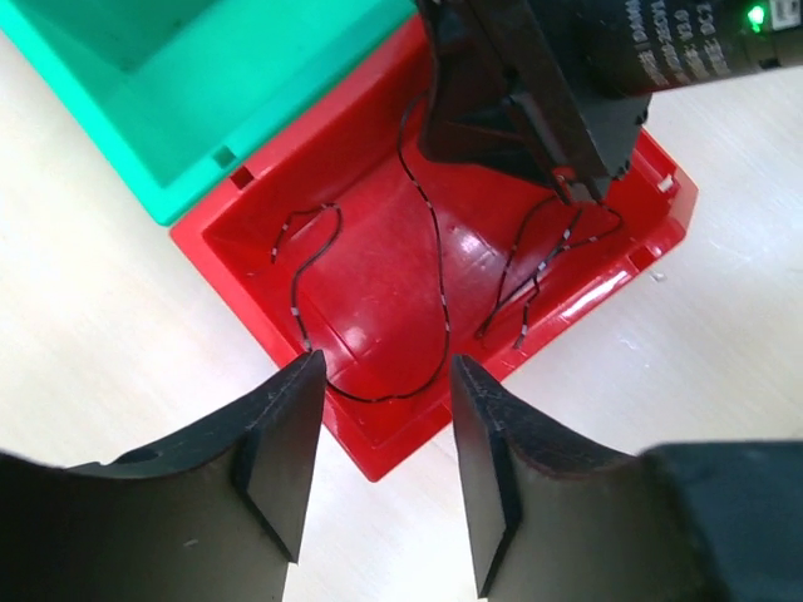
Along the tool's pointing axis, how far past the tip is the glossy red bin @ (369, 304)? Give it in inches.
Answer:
About 3.0 in, forward only.
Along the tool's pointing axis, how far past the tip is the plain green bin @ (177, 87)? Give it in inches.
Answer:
About 6.5 in, forward only.
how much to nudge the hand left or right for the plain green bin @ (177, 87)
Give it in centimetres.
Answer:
11.1 cm to the left or so.
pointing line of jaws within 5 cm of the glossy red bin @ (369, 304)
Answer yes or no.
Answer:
no
